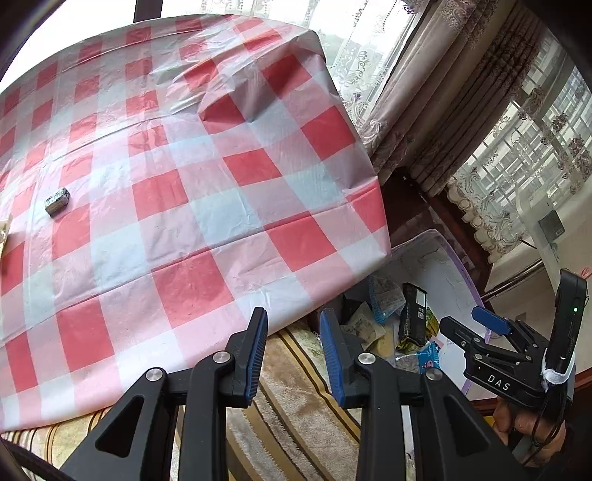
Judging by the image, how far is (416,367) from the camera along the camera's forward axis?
1.029 ft

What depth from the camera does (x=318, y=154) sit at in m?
0.269

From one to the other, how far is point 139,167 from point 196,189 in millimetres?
87

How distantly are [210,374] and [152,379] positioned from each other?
0.023m

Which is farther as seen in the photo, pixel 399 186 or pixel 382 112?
pixel 399 186

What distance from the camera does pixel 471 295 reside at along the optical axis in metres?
0.332

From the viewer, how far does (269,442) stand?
0.097 m

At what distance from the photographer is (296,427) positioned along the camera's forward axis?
10.8 cm

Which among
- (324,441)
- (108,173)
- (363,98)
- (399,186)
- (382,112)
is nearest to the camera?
(324,441)

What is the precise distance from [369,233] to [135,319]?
25.2cm

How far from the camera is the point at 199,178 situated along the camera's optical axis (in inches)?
8.85

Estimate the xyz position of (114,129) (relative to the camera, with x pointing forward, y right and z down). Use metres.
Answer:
(0.224, -0.265, -0.190)

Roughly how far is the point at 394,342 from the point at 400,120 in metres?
0.945

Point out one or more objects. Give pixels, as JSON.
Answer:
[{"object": "small wrapped candy", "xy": [57, 200]}]

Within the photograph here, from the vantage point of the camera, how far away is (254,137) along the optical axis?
0.274 m

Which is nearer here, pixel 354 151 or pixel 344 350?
pixel 344 350

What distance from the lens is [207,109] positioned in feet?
0.880

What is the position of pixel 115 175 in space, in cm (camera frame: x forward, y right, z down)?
(19.5, -20.7, -9.4)
